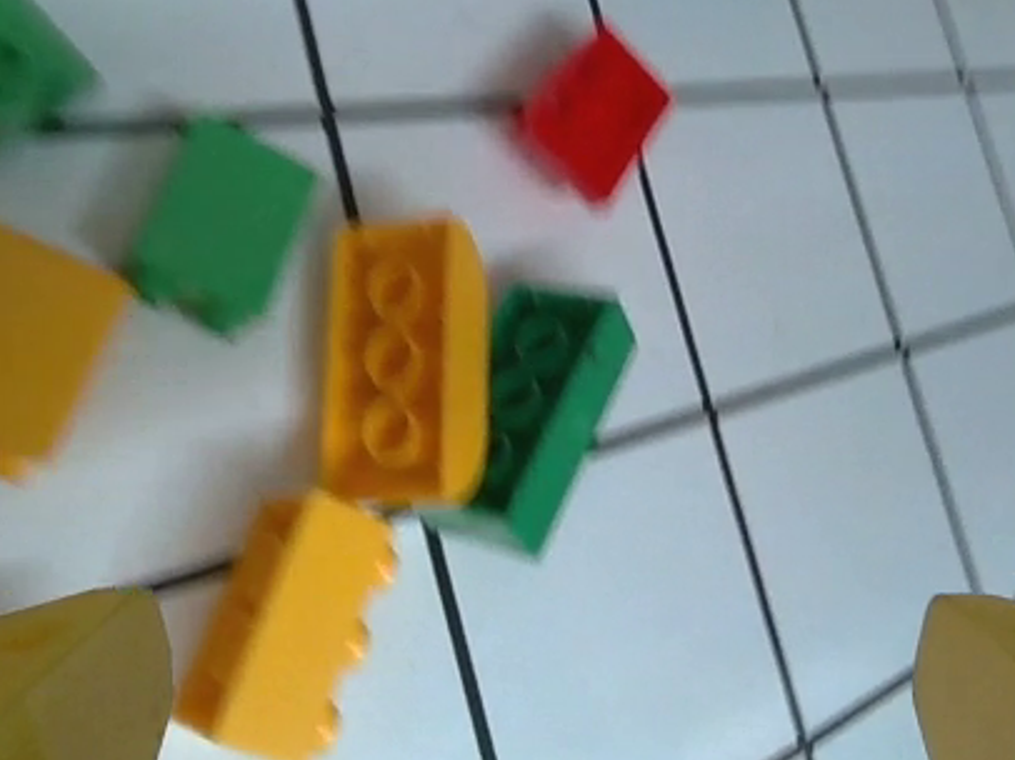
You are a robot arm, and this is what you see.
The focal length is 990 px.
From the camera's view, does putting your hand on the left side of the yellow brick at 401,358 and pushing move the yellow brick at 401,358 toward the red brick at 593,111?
Yes.
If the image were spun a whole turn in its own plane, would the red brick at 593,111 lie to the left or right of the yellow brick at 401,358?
Right.
